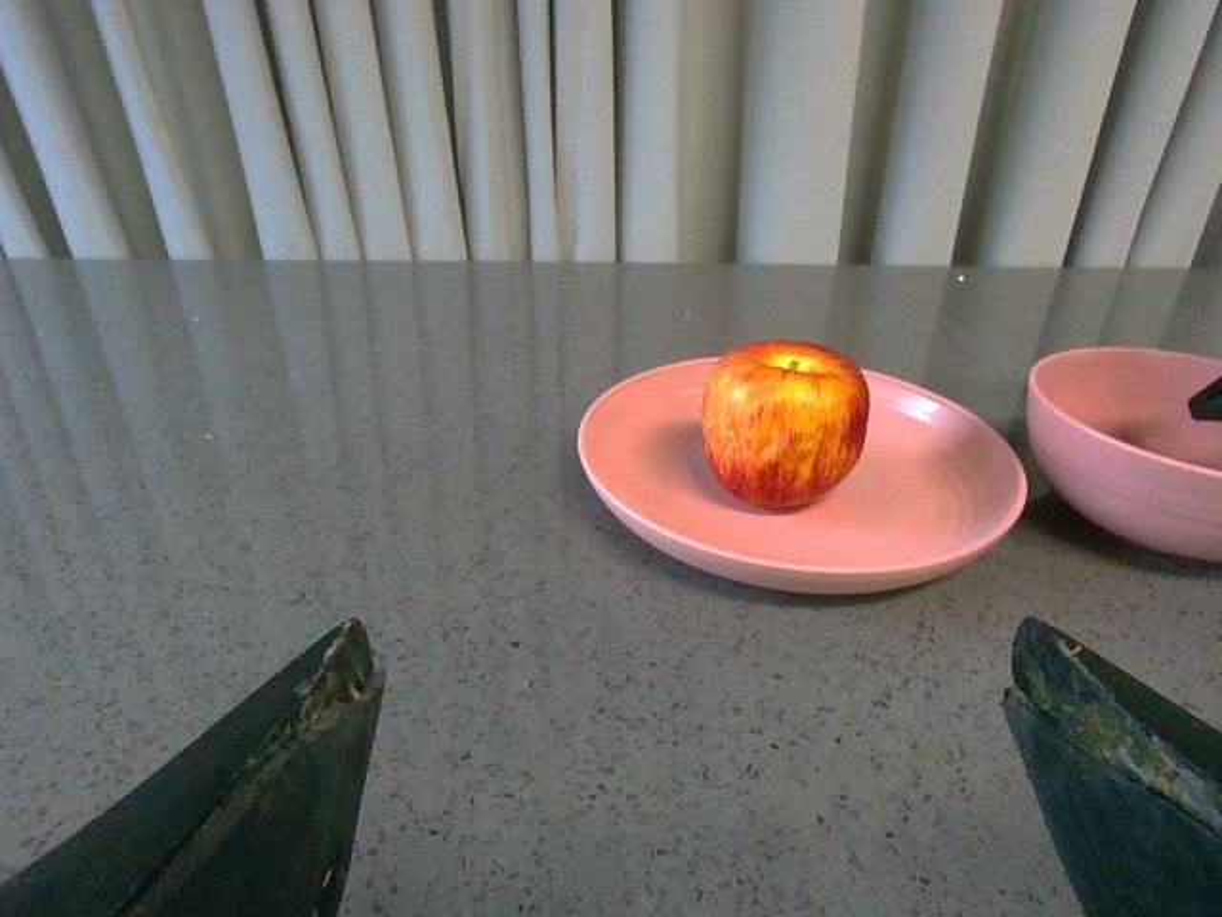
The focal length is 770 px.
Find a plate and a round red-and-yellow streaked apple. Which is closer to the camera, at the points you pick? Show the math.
Plate: pixel (936, 488), depth ≈ 34.3 cm
Round red-and-yellow streaked apple: pixel (787, 402), depth ≈ 29.3 cm
Depths: 29.3 < 34.3
Answer: round red-and-yellow streaked apple
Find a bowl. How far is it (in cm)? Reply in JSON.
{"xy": [1117, 444], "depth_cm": 26.9}
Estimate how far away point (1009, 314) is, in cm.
60.2
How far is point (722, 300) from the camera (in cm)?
61.9
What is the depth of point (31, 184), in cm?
68.6
